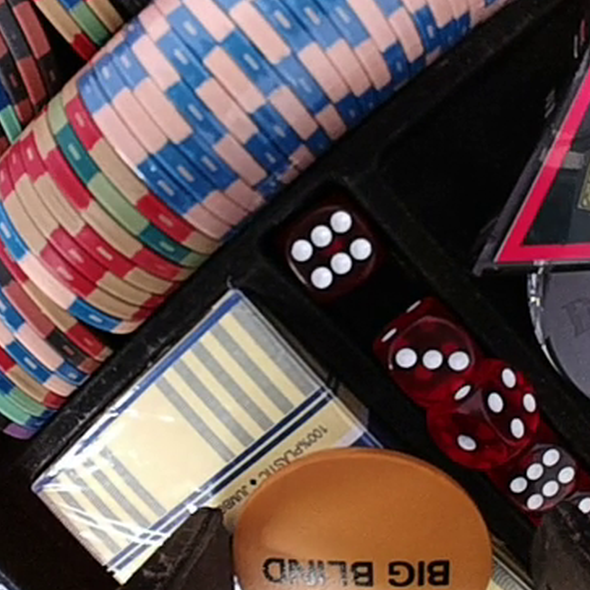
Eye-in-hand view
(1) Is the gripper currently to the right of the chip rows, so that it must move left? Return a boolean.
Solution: True
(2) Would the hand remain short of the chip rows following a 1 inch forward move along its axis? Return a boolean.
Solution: False
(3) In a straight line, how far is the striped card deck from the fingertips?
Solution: 1.6 inches
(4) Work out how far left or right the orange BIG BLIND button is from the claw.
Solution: Left 0.2 inches
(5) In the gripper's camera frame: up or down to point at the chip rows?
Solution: Up
